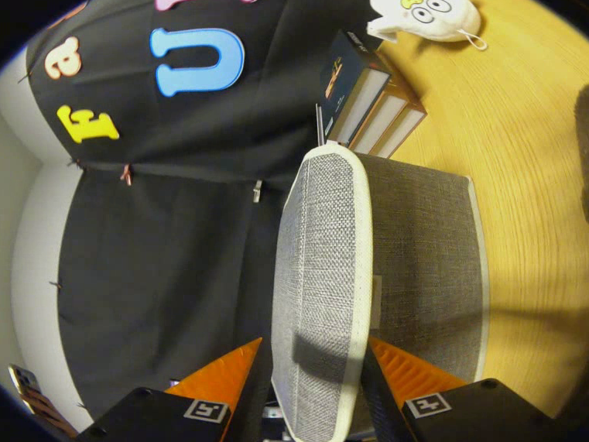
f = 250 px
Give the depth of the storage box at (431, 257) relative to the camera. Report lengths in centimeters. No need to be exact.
Roughly 18 centimeters.

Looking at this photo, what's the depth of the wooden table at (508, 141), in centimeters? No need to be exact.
Around 17 centimeters.

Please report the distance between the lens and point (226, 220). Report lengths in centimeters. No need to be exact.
That's 109 centimeters.

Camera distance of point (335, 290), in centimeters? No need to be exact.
About 12 centimeters from the camera.

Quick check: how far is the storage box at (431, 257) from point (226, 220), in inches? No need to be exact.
39 inches

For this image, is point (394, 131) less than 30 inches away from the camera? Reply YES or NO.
YES

